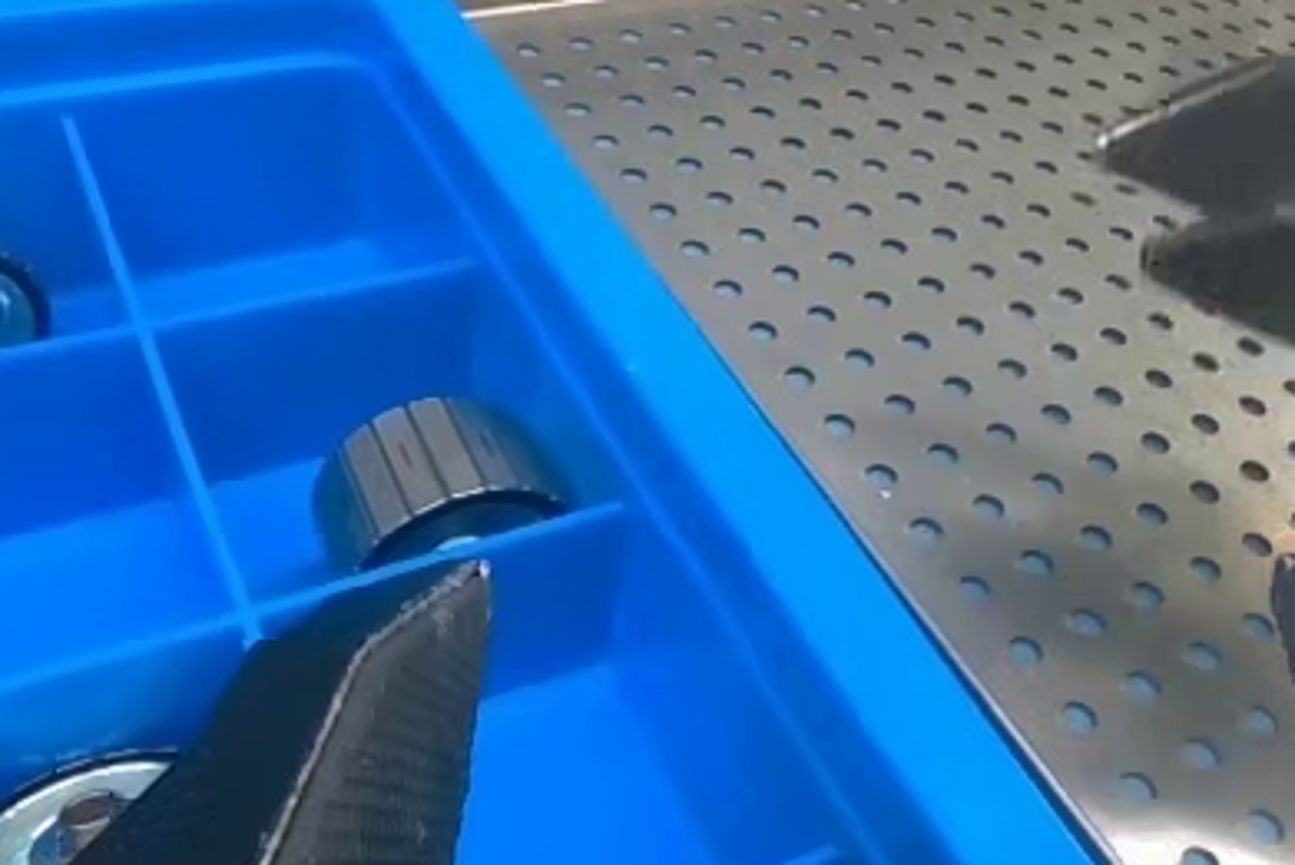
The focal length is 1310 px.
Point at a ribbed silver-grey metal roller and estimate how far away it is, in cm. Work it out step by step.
Location: (438, 472)
Edge pixels: (316, 506), (532, 445)
Size in pixels = √((532 − 316)² + (506 − 445)²) = 224 px
True size ≈ 3.2 cm
Distance = focal length × true size ÷ size in pixels = 1310 × 3.2 ÷ 224 = 18.7 cm
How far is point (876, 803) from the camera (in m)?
0.141
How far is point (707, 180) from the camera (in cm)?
29.7
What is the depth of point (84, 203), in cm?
21.8
